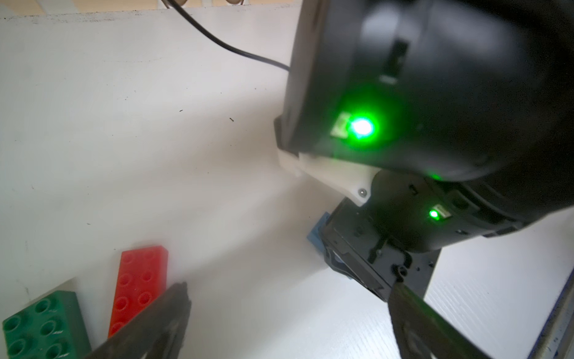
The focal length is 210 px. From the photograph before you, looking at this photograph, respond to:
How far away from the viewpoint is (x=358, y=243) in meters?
0.128

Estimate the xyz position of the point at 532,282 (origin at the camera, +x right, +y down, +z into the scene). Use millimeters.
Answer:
(310, 121, 258)

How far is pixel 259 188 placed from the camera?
25.4 centimetres

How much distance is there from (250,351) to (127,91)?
1.101ft

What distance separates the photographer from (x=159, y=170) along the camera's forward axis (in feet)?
0.795

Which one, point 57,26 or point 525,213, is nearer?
point 525,213

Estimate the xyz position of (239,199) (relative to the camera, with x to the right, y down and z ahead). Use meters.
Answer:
(-0.056, 0.022, 0.242)

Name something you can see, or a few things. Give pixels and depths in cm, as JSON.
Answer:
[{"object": "red brick", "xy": [140, 282], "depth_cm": 17.3}]

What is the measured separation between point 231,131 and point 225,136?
0.013m

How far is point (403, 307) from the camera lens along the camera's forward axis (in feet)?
0.275

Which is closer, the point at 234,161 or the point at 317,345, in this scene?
the point at 317,345

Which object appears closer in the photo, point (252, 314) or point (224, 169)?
point (252, 314)

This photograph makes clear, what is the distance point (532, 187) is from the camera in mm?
75

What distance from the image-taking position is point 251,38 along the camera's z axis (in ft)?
1.336

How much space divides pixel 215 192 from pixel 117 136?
14.0 centimetres

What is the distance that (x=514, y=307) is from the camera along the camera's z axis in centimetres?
23.9

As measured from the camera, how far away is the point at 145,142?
25.7cm

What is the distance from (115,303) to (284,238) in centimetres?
15.0
